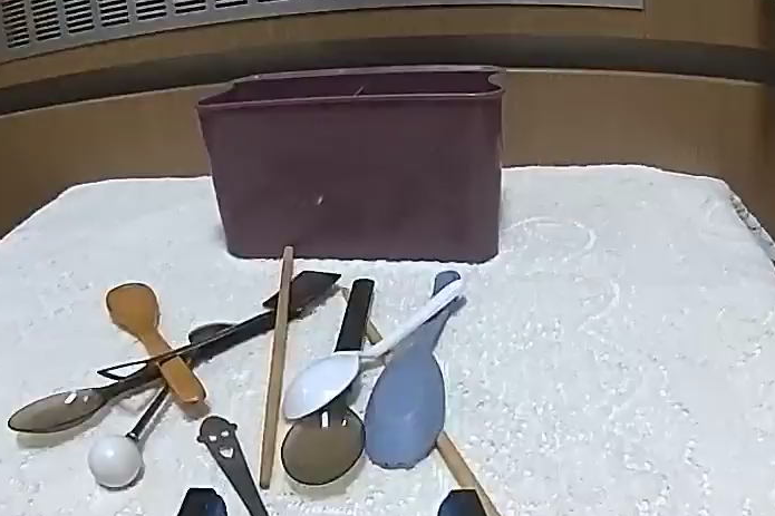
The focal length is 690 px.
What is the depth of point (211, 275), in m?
0.431
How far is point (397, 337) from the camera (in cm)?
33.1
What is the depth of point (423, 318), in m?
0.340
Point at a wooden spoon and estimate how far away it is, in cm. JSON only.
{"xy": [131, 307], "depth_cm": 38.7}
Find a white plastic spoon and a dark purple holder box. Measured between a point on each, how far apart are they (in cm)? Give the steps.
White plastic spoon: at (329, 377), depth ~ 29.5 cm
Dark purple holder box: at (329, 161), depth ~ 39.4 cm
Offset across the image ~ 12.0 cm
Depth offset = 39.4 - 29.5 = 9.9 cm
Straight-line distance = sqrt(offset across the image**2 + depth offset**2) = sqrt(12.0**2 + 9.9**2) = 15.6 cm
